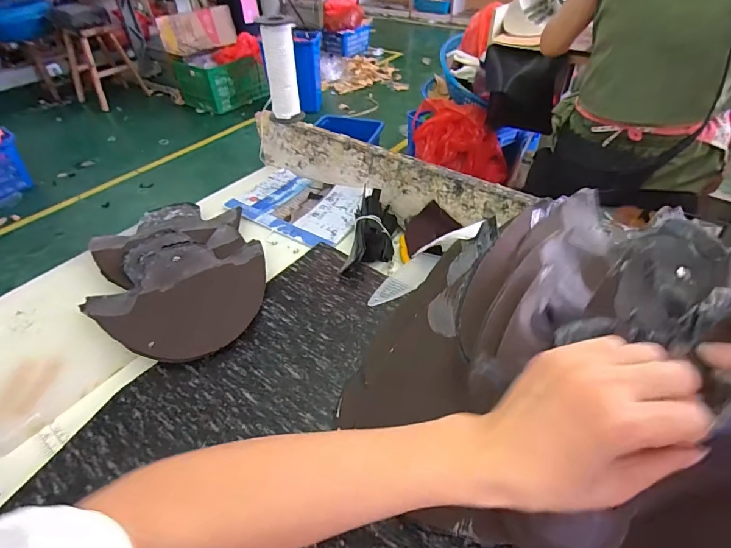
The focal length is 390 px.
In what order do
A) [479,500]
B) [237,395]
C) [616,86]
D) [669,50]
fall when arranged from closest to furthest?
1. [479,500]
2. [237,395]
3. [669,50]
4. [616,86]

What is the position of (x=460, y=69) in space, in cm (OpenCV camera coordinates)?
(40.2, -86.2, 165.2)

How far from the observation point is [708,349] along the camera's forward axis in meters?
0.236

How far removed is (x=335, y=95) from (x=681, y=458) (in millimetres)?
2827

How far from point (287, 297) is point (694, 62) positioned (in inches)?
36.87

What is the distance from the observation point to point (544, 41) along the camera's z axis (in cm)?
98.7

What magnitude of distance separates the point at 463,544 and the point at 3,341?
48.0cm

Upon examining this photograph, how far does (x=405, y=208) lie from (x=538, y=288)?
0.319m

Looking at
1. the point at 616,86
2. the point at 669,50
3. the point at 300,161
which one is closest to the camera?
the point at 300,161

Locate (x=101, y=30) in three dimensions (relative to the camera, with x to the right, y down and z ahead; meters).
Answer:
(-1.411, -1.301, 2.092)

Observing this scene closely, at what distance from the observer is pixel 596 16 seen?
0.854 metres

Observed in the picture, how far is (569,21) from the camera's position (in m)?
0.911

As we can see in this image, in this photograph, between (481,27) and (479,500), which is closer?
(479,500)

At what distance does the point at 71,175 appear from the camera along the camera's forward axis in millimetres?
1996

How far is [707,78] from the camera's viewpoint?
78.8cm

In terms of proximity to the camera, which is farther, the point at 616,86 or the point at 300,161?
the point at 616,86

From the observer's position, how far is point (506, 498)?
203mm

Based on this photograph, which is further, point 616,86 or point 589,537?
point 616,86

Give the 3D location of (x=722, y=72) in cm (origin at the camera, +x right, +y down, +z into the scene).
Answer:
(70.1, -39.7, 76.9)

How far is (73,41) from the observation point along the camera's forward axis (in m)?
2.162

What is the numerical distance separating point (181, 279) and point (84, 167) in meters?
2.086

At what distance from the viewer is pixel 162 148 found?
7.503 ft

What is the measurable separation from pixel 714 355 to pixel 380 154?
432mm
